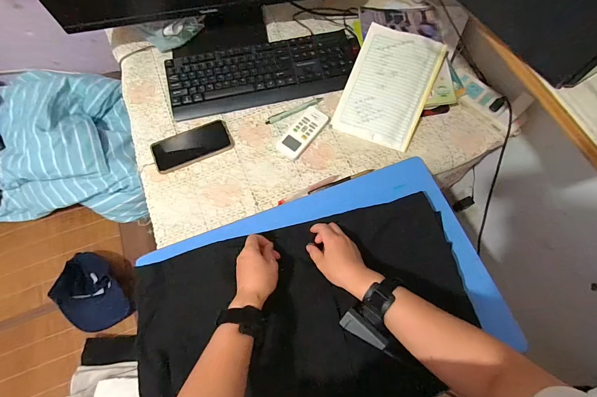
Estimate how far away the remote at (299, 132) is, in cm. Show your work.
Opposite edges: (321, 111), (282, 154)
True span ≈ 12.9 cm
Span in the image = √((321 − 282)² + (154 − 111)²) = 58 px
Focal length ≈ 300 px
Distance from the camera = focal length × true span / span in the image = 300 × 12.9 / 58 = 66.7 cm
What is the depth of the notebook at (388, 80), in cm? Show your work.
Opposite edges: (411, 33), (366, 141)
True span ≈ 26.0 cm
Span in the image = √((411 − 366)² + (141 − 33)²) = 117 px
Distance from the camera = focal length × true span / span in the image = 300 × 26.0 / 117 = 66.7 cm
